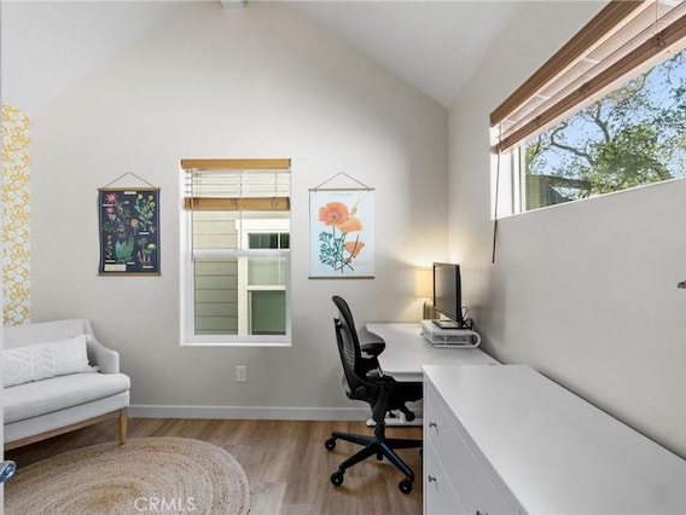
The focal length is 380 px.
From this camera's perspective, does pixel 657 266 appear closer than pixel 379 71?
Yes

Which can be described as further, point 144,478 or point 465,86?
point 465,86

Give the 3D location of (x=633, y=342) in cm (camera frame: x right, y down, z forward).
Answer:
(85, 25, 112)

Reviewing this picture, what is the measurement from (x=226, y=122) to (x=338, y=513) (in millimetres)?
2780

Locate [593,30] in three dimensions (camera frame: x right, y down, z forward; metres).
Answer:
(0.84, -0.76, 1.29)

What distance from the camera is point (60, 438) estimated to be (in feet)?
8.80

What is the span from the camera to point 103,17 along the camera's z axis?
2.69 metres

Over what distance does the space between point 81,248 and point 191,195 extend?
98 cm

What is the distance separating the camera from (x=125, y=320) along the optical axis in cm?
304

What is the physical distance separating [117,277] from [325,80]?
2312mm

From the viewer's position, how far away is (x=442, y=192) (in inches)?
121

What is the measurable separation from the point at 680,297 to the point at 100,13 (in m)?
3.57

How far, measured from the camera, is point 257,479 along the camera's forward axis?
7.23ft

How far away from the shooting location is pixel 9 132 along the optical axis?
9.28 ft

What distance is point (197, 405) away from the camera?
119 inches

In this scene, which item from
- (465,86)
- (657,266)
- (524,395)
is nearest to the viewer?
(657,266)

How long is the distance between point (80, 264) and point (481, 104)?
3.22 m

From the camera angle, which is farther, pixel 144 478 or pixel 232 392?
pixel 232 392

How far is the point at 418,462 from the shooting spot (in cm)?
237

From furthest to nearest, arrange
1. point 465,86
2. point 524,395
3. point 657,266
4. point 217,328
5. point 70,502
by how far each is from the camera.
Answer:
point 217,328 → point 465,86 → point 70,502 → point 524,395 → point 657,266

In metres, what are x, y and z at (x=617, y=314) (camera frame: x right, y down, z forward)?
(0.85, 0.18, 1.19)

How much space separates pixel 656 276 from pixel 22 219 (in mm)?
3918

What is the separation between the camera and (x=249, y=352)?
3.04m
